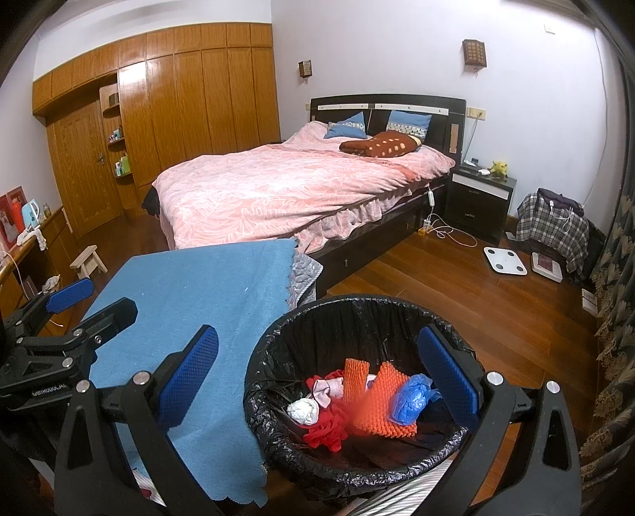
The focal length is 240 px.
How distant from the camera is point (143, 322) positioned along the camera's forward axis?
0.427 metres

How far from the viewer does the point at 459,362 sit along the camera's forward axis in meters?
0.079

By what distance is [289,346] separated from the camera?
15.56 inches

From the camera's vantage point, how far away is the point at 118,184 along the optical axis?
2.343 meters

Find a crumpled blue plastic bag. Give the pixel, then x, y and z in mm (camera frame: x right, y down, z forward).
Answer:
[413,397], at (147, 213, 316)

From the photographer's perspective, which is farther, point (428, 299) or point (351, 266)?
point (351, 266)

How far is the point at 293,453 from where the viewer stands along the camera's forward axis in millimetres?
210

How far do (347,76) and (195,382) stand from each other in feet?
9.757

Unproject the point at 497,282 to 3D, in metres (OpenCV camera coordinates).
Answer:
(1.055, 0.129, 1.155)

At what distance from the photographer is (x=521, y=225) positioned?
1301 mm

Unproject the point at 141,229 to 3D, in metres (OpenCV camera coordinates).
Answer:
(-2.015, -0.362, 2.216)

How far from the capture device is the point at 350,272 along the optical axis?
4.268ft

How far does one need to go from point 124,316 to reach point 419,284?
1299 millimetres

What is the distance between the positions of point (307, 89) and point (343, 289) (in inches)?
110.95

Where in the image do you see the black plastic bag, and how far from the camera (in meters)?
[278,349], 0.366 meters

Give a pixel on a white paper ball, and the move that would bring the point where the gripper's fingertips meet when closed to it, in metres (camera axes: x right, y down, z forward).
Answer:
[304, 411], offset (-0.027, 0.226, 0.238)

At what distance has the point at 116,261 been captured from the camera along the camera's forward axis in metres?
1.675

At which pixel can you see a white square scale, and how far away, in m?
(505, 261), 1.286 m

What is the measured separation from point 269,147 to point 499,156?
2.090 meters

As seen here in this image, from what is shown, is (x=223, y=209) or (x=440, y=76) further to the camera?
(x=440, y=76)

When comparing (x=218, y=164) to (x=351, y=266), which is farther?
(x=218, y=164)

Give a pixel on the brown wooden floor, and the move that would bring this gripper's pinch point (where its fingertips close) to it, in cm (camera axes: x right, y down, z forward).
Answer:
(457, 302), offset (70.2, 17.3, 95.5)
